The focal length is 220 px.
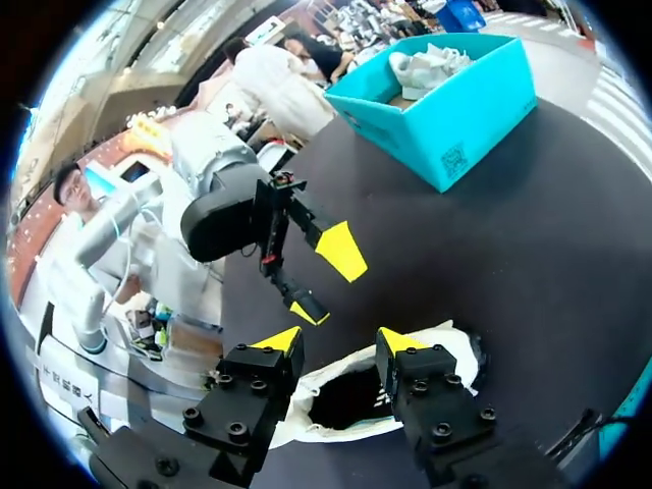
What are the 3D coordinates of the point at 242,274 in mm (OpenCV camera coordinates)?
(-289, 71, 588)

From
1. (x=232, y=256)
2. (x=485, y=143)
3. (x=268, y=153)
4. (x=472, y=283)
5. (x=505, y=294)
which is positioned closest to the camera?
(x=505, y=294)

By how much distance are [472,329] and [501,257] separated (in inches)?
3.51

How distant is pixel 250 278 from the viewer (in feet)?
1.79

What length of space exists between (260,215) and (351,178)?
0.29 metres

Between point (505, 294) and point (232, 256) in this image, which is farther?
point (232, 256)

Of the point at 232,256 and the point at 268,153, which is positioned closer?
the point at 232,256

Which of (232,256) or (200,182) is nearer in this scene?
(200,182)

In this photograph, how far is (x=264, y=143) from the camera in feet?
3.79

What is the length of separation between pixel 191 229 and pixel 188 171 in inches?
4.58

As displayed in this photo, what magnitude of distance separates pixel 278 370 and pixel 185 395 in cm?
86.8

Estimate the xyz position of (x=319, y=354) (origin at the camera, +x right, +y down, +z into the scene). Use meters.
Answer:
(-0.032, 0.159, 0.303)

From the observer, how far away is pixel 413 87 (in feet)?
1.18

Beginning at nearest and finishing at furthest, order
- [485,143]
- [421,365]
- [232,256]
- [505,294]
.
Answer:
[421,365] → [505,294] → [485,143] → [232,256]

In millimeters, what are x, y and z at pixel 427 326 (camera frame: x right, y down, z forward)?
(101, 88, 225)

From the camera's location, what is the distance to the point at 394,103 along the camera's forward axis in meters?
0.46

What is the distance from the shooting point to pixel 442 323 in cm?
21.4

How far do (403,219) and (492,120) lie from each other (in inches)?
8.37

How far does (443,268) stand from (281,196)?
0.20 meters

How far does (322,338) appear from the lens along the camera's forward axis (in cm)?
31.2

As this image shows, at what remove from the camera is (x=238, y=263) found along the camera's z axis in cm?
64.2

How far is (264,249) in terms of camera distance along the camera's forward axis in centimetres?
22.7

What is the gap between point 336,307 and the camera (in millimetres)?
323
